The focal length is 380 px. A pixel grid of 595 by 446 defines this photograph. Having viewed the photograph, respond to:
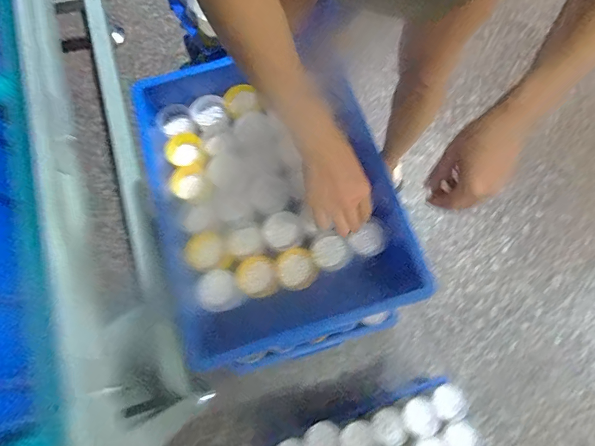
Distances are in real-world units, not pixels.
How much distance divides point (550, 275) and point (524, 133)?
77.6 cm

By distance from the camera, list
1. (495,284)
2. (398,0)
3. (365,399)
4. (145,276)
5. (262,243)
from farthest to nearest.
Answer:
(495,284)
(365,399)
(145,276)
(262,243)
(398,0)

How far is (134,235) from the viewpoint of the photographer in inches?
31.07

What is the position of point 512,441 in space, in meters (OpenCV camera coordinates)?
(0.473, 0.484, 0.851)

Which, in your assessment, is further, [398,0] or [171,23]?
[171,23]

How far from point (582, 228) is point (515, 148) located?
2.818 feet

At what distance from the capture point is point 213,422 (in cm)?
84.9

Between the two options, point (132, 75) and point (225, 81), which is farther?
point (132, 75)

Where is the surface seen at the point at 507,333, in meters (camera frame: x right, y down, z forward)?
(0.506, 0.267, 0.924)

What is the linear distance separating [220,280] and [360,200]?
27.8 centimetres

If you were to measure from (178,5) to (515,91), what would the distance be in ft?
2.29

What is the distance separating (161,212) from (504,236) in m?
0.87

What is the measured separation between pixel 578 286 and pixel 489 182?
0.81 metres

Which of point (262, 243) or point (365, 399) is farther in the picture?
point (365, 399)

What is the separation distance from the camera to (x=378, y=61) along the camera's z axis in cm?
115.4

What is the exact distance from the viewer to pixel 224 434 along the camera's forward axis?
837mm

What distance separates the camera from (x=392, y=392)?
33.55 inches

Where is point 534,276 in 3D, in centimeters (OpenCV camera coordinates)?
(59.8, 13.4, 96.3)

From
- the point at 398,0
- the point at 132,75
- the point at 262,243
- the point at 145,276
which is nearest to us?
the point at 398,0

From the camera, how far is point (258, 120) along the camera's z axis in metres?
0.65

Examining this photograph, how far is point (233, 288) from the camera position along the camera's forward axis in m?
0.60

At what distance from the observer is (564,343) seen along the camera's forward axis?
91.9cm

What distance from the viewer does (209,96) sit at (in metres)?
0.68
